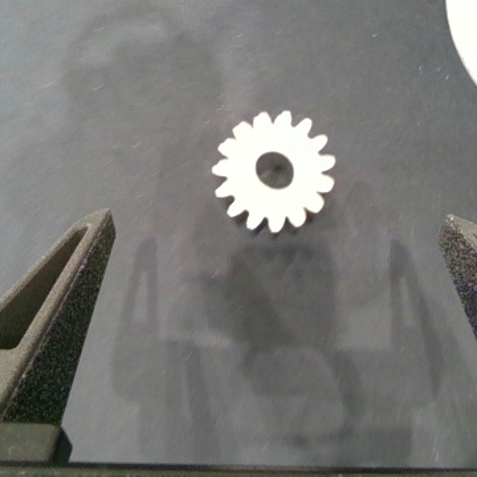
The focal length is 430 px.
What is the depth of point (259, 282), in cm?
17.7
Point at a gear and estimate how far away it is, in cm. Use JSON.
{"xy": [272, 141], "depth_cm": 15.6}
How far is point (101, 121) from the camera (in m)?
0.181
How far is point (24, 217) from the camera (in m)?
0.178
